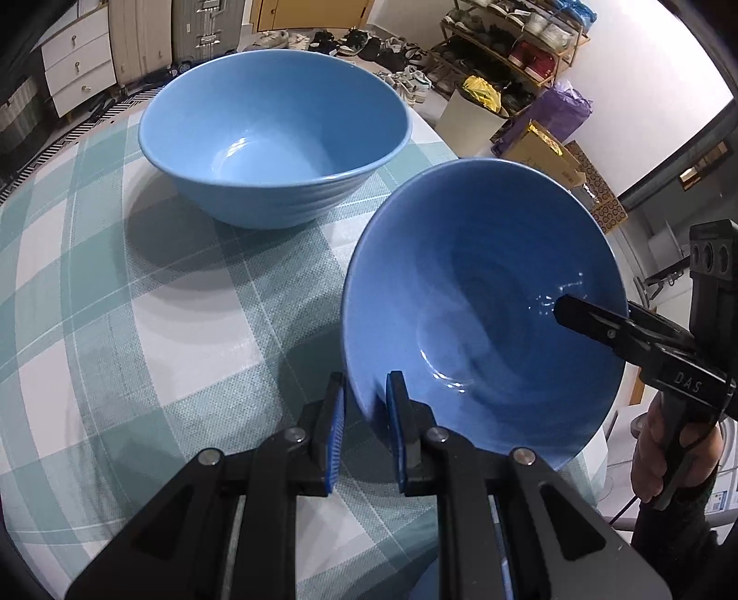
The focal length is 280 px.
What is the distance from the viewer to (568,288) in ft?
0.496

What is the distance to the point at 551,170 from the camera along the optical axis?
89.5 cm

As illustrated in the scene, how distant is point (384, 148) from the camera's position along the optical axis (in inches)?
6.13

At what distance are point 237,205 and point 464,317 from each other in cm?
15.2

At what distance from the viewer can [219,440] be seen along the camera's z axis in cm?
13.8

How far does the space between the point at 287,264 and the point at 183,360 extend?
94 mm

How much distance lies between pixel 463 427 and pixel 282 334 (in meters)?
0.122

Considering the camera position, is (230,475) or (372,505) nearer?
(230,475)

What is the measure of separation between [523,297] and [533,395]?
0.066 meters

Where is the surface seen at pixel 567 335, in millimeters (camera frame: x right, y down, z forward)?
(131, 19, 151)

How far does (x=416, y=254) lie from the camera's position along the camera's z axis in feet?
0.526

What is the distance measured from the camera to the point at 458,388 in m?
0.170

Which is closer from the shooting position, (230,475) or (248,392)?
(230,475)

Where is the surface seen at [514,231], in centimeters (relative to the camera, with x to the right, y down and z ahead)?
(9.3, -4.7, 15.5)

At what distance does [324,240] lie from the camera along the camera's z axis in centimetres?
20.1

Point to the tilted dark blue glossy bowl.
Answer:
[485, 300]

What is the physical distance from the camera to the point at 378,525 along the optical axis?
14.6 centimetres

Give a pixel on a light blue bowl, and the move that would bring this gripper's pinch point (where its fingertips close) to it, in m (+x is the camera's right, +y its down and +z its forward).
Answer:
(277, 134), offset (-0.077, -0.183, 0.073)

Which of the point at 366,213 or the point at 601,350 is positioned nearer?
the point at 601,350

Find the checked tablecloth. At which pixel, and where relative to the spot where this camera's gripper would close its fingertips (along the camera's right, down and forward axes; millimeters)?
(139, 300), offset (-154, -39, 15)
